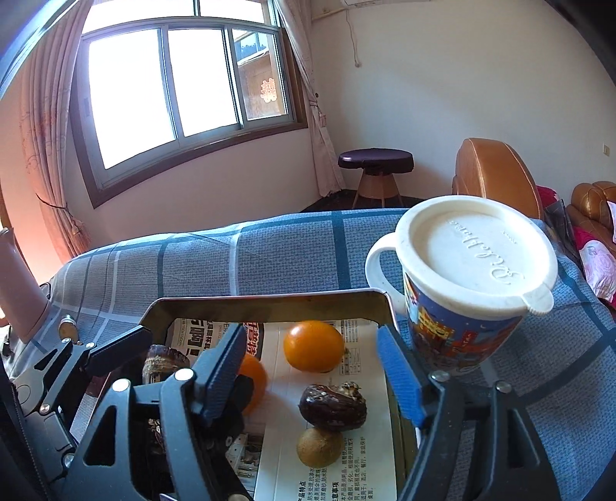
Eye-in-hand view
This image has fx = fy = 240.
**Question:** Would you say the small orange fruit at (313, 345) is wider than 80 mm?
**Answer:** No.

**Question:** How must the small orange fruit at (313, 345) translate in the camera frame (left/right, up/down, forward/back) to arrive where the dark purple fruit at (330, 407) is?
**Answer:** 9 mm right, 23 mm down, 38 mm back.

